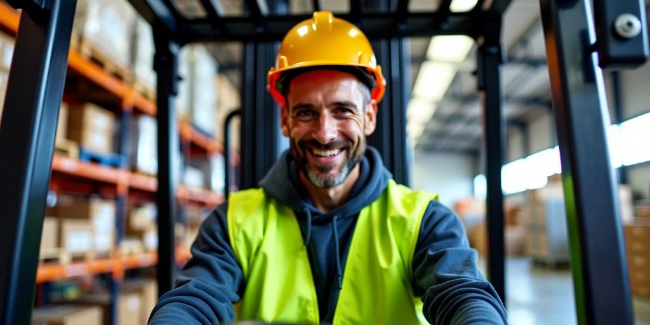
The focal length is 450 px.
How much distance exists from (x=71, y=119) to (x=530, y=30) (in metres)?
8.88

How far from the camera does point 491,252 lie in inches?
72.1

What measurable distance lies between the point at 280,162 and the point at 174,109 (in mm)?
522

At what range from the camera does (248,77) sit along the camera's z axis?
255 centimetres

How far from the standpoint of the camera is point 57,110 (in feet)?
3.54

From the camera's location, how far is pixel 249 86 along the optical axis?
8.39ft

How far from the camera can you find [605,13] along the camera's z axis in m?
0.96

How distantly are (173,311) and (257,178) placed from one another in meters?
1.21

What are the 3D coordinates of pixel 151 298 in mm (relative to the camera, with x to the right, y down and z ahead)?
(-1893, 1478, 4887)

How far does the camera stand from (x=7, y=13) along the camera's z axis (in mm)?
3051

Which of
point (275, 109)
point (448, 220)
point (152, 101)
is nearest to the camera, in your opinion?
point (448, 220)

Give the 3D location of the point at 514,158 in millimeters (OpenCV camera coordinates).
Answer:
(7908, -172, 18703)

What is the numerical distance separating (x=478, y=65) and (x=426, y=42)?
8.33 metres

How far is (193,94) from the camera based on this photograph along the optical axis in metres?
6.20

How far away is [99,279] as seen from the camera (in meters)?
5.65

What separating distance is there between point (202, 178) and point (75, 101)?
3.01 meters

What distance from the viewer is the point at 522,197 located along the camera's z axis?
18.0m

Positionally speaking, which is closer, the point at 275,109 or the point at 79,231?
the point at 275,109

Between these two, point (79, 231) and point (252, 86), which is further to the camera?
point (79, 231)

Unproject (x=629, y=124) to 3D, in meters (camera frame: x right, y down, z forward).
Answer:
(7.20, -0.91, 10.60)

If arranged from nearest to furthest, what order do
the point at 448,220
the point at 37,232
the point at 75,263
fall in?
the point at 37,232 → the point at 448,220 → the point at 75,263

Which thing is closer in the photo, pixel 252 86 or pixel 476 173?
pixel 252 86

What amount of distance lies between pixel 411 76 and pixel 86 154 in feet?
31.3
